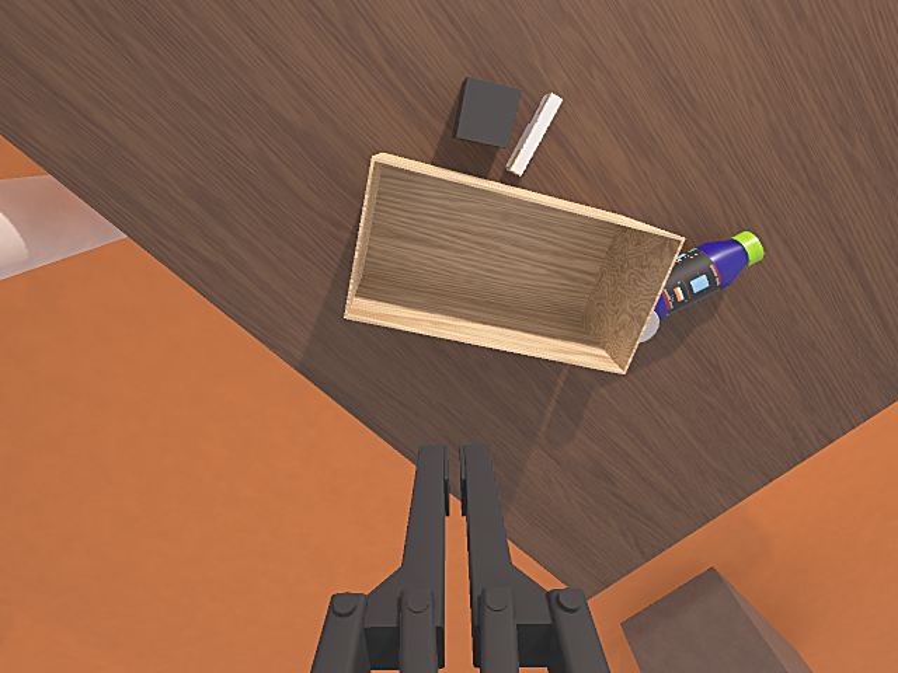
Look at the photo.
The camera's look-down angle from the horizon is 66 degrees.
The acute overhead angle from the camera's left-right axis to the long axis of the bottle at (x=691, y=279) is 29 degrees.
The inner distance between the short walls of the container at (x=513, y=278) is 21.9 centimeters.
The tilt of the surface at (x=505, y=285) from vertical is 90 degrees.
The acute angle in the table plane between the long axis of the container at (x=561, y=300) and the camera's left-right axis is 14 degrees.
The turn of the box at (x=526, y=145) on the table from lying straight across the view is 62 degrees.
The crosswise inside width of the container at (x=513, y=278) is 10.7 centimeters.
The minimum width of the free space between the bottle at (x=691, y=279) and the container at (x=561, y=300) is 2.3 centimeters.
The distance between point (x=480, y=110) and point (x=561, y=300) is 19.3 centimeters.
